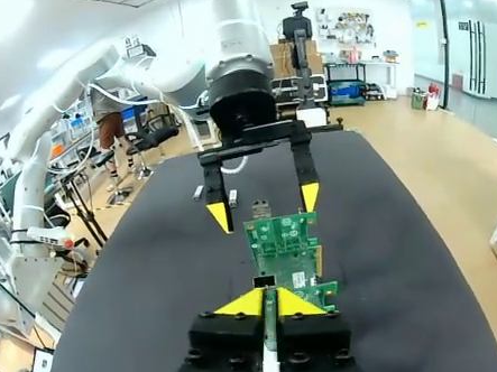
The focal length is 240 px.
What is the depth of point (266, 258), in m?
0.228
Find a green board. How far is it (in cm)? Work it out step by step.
Location: (287, 254)
Edges: (256, 268), (321, 248)
Apparent span = sqrt((321 - 256)**2 + (268 - 248)**2) = 68 px
Physical span ~ 6.7 cm
Depth = focal length * physical span / apparent span = 240 * 6.7 / 68 = 23.6 cm
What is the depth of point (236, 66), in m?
0.252
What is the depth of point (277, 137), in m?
0.260
